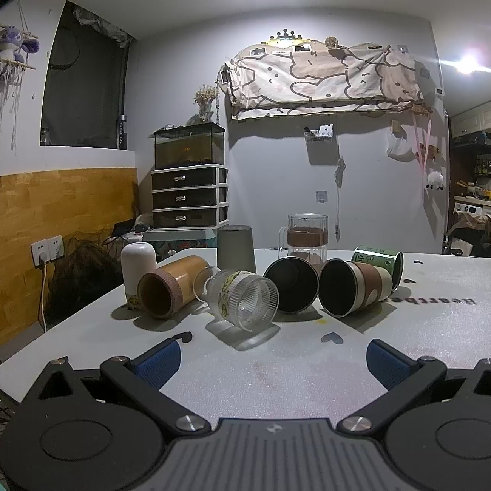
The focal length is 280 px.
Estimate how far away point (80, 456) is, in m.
0.040
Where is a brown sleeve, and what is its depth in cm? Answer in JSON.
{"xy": [370, 281], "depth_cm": 38.2}
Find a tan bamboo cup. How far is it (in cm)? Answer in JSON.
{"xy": [172, 289], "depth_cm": 37.1}
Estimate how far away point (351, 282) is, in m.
0.379
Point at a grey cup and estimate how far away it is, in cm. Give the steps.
Pixel: (235, 249)
Edge pixels: (217, 248), (253, 249)
Size in pixels = √((253 − 217)² + (249 − 248)²) = 36 px
Actual size ≈ 6.3 cm
Depth = focal length × actual size ÷ size in pixels = 280 × 6.3 ÷ 36 = 49.0 cm
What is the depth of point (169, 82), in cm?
121.6
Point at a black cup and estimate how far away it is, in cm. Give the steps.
Pixel: (293, 285)
Edge pixels: (283, 257), (305, 308)
Size in pixels = √((305 − 283)² + (308 − 257)²) = 56 px
Actual size ≈ 8.2 cm
Depth = focal length × actual size ÷ size in pixels = 280 × 8.2 ÷ 56 = 41.0 cm
